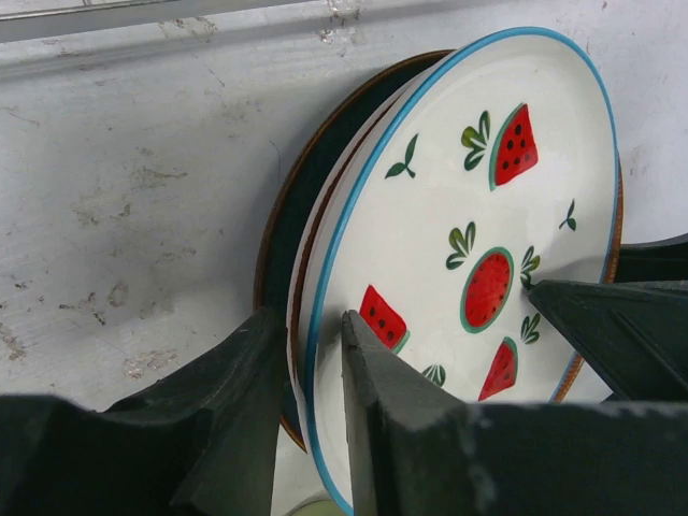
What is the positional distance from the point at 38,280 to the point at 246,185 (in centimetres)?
8.5

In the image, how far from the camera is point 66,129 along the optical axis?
0.499ft

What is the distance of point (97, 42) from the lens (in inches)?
5.97

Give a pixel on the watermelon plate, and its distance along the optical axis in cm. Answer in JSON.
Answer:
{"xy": [475, 204], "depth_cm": 18.8}

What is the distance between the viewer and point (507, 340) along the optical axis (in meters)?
0.231

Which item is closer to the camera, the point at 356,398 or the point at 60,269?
the point at 356,398

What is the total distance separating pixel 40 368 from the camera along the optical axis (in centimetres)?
16.4

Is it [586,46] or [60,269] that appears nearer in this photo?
[60,269]

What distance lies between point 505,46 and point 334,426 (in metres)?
0.145

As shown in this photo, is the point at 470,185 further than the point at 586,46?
No

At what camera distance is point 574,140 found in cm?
21.5

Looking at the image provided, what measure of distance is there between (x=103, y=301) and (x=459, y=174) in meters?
0.143

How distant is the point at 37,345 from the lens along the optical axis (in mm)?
162

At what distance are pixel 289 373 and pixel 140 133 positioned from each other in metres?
0.101

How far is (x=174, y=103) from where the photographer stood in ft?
0.558

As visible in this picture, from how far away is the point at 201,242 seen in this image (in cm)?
18.9

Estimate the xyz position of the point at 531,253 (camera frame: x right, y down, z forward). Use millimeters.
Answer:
(89, -2, 225)

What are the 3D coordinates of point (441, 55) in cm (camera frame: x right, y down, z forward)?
(4.8, -10.0, 23.1)
